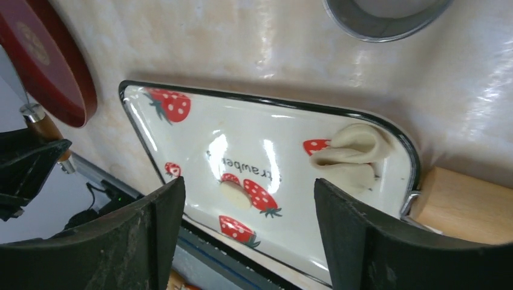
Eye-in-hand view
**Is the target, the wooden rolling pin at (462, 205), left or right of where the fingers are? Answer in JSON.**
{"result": "right"}

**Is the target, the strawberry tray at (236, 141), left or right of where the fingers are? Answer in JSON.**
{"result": "left"}

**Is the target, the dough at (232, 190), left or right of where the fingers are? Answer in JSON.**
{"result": "left"}

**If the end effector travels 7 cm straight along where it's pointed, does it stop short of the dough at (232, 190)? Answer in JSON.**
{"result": true}

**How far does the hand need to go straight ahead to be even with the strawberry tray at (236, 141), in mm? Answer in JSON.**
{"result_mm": 113}

